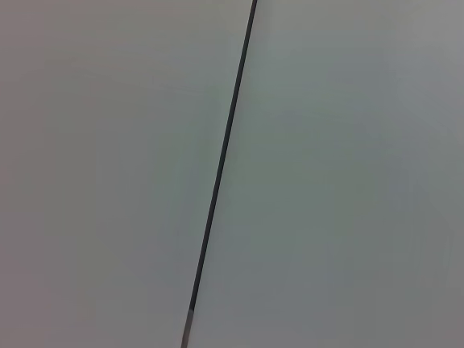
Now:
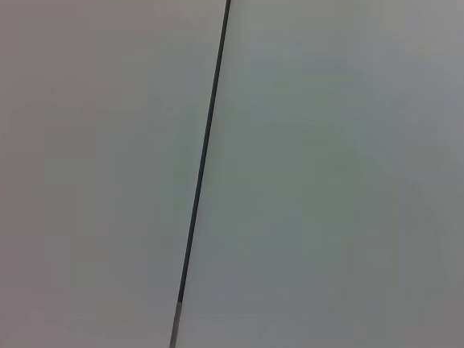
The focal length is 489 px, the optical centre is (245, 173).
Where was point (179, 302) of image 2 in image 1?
[191, 309]
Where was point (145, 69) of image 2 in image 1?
[166, 62]
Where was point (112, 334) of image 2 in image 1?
[118, 340]
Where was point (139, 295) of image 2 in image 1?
[149, 299]
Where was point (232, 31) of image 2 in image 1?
[258, 27]
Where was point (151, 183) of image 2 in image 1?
[166, 181]
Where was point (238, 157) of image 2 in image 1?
[259, 158]
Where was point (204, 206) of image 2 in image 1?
[221, 208]
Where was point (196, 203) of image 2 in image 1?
[213, 205]
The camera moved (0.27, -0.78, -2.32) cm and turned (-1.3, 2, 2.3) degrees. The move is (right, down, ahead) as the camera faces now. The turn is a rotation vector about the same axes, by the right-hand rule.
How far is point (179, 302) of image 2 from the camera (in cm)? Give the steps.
Match in image 1: (191, 309)
Lens distortion: small
Corrected for the turn = (191, 309) rotated by (1.3, -2, -2.3) degrees = (179, 300)
Shift in y = 300 - 302 = -2 px, too small to triangulate
Estimated depth ≈ 40.7 cm
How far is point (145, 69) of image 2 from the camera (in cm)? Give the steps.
Match in image 1: (166, 62)
Lens distortion: small
Corrected for the turn = (166, 62) rotated by (1.3, -2, -2.3) degrees = (143, 53)
Shift in y = 53 - 69 = -16 px
Pixels from centre = 53 - 173 = -120 px
Depth = (focal length × move down - pixels from centre × move ahead) / shift = (489 × (-0.78) - (-120) × (-2.32)) / (-16) = (-381.42 - 278.4) / (-16) = -659.82 / (-16) = 41.2 cm
